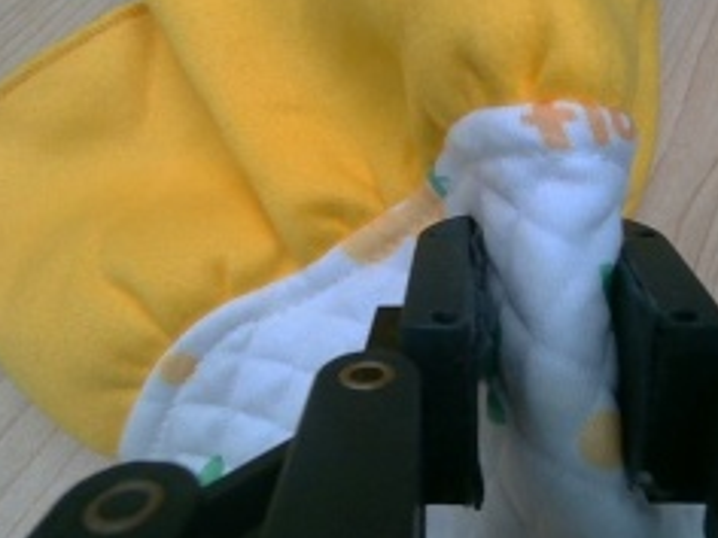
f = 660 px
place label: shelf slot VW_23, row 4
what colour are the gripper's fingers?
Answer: the gripper's fingers are black.
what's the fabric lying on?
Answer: a light wood-look surface
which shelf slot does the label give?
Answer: VW_23
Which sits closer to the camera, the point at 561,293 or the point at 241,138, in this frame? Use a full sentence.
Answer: Of the point at 561,293 and the point at 241,138, the one in front from the camera's view is the point at 561,293.
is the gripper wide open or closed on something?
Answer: closed on some fabric
